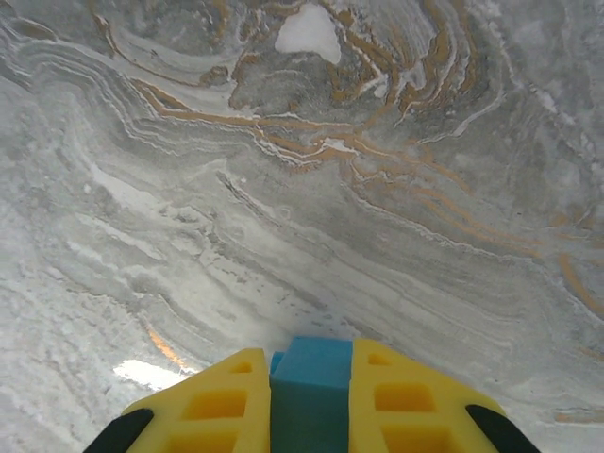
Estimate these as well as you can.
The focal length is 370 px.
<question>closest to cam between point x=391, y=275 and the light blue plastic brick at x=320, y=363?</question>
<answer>the light blue plastic brick at x=320, y=363</answer>
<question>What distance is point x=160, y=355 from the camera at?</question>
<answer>roughly 121 millimetres</answer>
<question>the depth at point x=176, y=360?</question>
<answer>roughly 121 millimetres</answer>
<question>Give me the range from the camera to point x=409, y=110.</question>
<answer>roughly 116 millimetres</answer>
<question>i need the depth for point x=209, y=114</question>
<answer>roughly 120 millimetres</answer>
